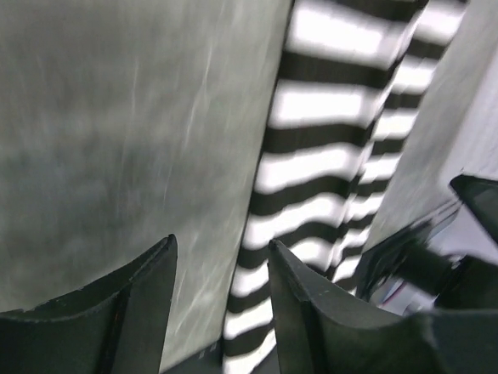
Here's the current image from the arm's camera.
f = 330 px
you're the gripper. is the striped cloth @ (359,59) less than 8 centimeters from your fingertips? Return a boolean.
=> false
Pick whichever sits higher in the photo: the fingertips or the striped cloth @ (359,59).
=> the striped cloth @ (359,59)
